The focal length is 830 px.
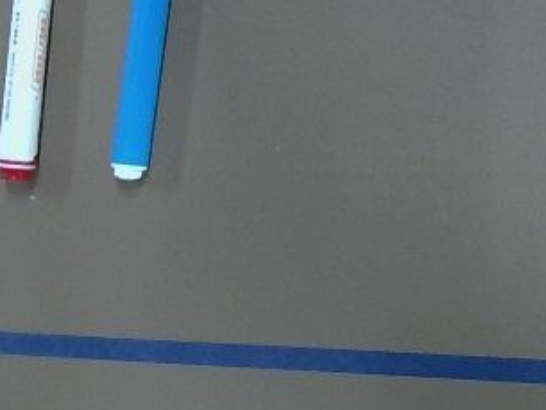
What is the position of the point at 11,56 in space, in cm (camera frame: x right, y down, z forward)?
(-11.1, -6.4, 36.9)

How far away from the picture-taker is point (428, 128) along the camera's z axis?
1.099 feet

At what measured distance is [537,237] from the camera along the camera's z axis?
0.326 meters

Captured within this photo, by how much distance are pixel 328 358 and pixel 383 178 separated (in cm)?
8.0

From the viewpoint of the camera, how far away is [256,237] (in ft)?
1.169

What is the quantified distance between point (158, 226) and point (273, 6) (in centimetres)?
10.7

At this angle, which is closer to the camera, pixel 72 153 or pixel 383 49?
pixel 383 49

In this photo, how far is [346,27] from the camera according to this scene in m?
0.342

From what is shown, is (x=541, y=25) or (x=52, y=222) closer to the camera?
(x=541, y=25)

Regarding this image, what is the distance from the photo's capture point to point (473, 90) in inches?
12.97

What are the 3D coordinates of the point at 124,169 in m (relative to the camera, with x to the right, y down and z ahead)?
(-0.062, -0.015, 0.358)

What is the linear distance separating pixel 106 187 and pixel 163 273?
4.5cm

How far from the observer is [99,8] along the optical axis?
37.1 cm

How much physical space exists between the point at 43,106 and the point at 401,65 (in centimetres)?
16.0

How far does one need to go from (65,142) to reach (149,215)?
1.98 inches

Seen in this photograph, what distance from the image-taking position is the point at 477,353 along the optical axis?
1.098ft

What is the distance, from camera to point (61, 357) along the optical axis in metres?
0.382

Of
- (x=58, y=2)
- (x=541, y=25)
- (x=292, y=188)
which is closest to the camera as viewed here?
(x=541, y=25)

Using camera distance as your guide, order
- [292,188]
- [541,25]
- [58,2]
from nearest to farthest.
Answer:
[541,25] → [292,188] → [58,2]

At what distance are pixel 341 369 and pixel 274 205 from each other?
0.075m

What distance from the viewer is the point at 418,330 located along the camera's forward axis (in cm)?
34.0

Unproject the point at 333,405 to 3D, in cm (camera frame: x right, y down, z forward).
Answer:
(2.6, 8.4, 35.1)
